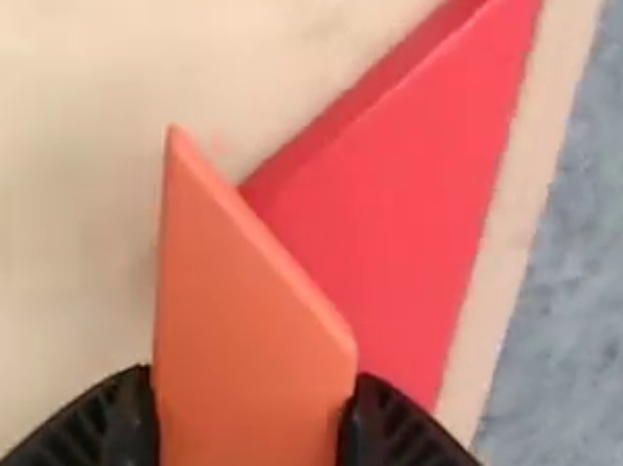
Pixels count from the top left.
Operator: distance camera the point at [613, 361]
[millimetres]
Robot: 218 millimetres.
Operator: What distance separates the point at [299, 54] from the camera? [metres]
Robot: About 0.139 metres.
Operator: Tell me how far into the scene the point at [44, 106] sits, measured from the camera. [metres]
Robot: The depth is 0.127 metres.
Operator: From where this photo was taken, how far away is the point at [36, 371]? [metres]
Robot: Roughly 0.149 metres.
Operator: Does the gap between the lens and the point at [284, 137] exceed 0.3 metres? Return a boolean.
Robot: False
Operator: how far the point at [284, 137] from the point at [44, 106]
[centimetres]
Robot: About 3.7 centimetres.
